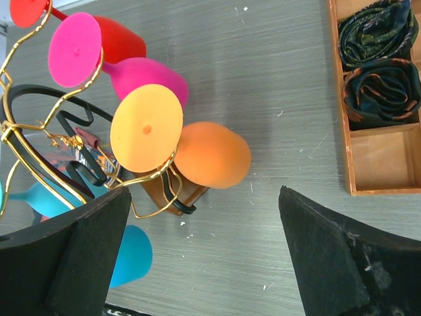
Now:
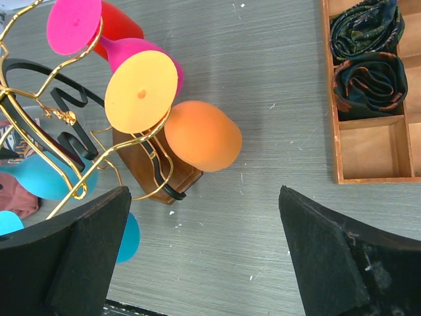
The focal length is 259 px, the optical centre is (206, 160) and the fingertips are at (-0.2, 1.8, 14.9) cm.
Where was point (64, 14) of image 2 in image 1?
[64, 44]
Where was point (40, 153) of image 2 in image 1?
[47, 186]
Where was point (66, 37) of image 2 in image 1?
[68, 68]
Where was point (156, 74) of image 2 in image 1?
[161, 110]
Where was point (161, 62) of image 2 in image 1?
[165, 96]
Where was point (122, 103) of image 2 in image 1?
[128, 138]
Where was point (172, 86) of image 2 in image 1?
[177, 123]
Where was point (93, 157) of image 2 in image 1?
[102, 183]
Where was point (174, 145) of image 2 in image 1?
[182, 168]
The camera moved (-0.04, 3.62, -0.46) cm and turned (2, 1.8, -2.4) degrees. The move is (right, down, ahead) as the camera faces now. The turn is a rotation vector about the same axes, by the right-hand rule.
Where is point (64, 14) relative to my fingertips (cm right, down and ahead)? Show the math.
Same point in image 1: (64, 44)
Lens distortion: small
Corrected for the turn = (64, 44) rotated by (-2, -1.8, 2.4) degrees = (60, 47)
Parallax in y = 47 - 14 = 33 px
Pixels from centre = 47 - 160 = -113 px
Depth = (focal length * move down - pixels from centre * move ahead) / parallax = (259 * 3.62 - (-113) * (-0.46)) / 33 = (937.58 - 51.98) / 33 = 885.6 / 33 = 26.8 cm
Right of the camera ~ -14.9 cm
Down from the camera ~ -15.4 cm
From the fingertips = (right, down, depth) - fingertips = (-14.9, -15.4, 26.8) - (-0.2, 1.8, 14.9) = (-14.7, -17.2, 11.9) cm
Would closing now pinch that exact spot? no
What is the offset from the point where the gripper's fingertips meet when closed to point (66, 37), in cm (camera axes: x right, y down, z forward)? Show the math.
Same point in image 1: (68, 68)
Lens distortion: small
Corrected for the turn = (68, 68) rotated by (-2, -1.8, 2.4) degrees = (63, 71)
Parallax in y = 71 - 37 = 34 px
Pixels from centre = 71 - 160 = -89 px
Depth = (focal length * move down - pixels from centre * move ahead) / parallax = (259 * 3.62 - (-89) * (-0.46)) / 34 = (937.58 - 40.94) / 34 = 896.64 / 34 = 26.4 cm
Right of the camera ~ -14.5 cm
Down from the camera ~ -12.7 cm
From the fingertips = (right, down, depth) - fingertips = (-14.5, -12.7, 26.4) - (-0.2, 1.8, 14.9) = (-14.3, -14.5, 11.5) cm
Would closing now pinch that exact spot? no
